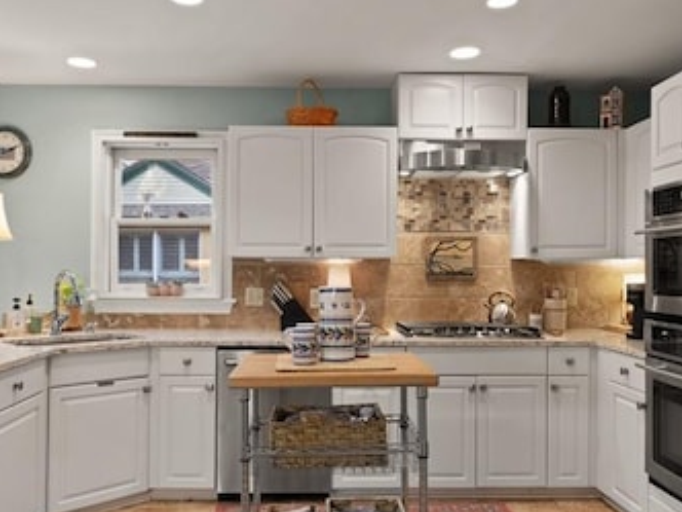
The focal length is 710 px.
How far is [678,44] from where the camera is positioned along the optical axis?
146 inches

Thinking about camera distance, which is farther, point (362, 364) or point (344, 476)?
point (344, 476)

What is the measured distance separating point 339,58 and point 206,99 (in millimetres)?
1036

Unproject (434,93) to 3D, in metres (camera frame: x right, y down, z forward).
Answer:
(0.54, -0.93, 4.17)

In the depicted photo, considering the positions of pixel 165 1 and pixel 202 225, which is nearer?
pixel 165 1

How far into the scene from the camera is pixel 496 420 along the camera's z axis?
12.6ft

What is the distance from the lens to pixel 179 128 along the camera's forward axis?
451 centimetres

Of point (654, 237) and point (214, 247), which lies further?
point (214, 247)

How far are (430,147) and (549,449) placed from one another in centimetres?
183

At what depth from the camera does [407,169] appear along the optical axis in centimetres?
419

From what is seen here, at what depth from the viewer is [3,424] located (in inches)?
110

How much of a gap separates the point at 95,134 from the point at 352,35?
182 cm

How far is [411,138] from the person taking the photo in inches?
165

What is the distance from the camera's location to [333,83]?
4451 mm

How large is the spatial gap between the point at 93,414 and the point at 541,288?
9.28 ft

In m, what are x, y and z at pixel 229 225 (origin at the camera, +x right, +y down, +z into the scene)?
(-0.67, -0.18, 4.20)

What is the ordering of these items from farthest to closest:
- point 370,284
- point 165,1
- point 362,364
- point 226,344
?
point 370,284
point 226,344
point 165,1
point 362,364

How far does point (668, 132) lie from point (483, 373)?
152 centimetres

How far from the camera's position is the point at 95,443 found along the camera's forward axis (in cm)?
355

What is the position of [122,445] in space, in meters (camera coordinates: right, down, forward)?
(-1.16, 1.00, 3.66)

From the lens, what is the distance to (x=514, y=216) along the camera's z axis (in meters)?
4.48

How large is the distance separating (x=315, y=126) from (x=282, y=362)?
2320 mm

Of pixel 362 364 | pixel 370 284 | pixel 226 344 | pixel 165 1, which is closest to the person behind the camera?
pixel 362 364
